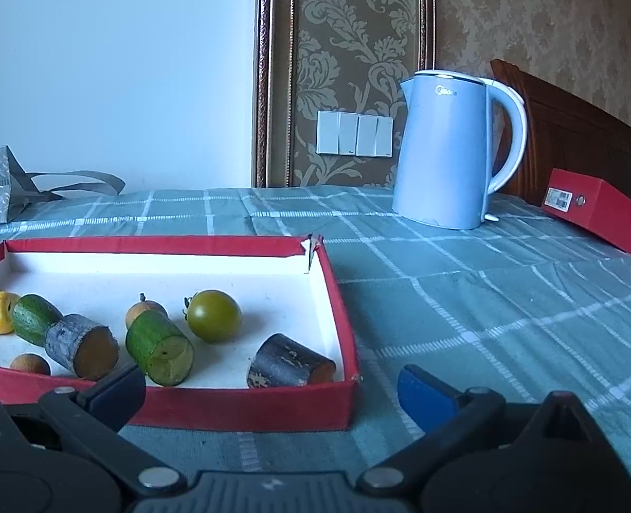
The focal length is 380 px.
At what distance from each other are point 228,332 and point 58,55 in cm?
74.6

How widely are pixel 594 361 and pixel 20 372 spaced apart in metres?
0.396

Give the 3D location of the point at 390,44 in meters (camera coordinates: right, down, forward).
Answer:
(0.175, -0.461, 0.737)

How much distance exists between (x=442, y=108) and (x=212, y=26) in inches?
19.27

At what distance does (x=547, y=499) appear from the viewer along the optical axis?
44 mm

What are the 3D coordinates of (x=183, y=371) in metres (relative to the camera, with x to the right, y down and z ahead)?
(-0.074, 0.065, 0.201)

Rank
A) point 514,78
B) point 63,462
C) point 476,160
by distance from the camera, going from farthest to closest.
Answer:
point 514,78 > point 476,160 > point 63,462

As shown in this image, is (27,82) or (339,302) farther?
(27,82)

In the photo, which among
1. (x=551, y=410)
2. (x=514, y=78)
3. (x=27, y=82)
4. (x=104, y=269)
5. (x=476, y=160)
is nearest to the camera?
(x=551, y=410)

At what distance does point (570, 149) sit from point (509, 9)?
1.488 feet

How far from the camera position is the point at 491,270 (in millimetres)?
406

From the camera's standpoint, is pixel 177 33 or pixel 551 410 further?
pixel 177 33

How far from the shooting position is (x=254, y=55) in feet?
2.148

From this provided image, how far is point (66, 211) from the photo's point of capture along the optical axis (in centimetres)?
49.4

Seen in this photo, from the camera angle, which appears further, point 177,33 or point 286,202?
point 177,33

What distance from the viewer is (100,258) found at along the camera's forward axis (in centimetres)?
31.4

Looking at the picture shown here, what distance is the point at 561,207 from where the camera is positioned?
0.648 meters

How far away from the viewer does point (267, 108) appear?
69.6 cm

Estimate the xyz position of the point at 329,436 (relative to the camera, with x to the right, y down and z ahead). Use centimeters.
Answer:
(0.9, 9.0, 17.9)

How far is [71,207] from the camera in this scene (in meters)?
0.509

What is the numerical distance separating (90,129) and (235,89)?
0.316 meters

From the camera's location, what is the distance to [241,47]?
699 millimetres

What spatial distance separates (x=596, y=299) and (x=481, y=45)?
2.636ft
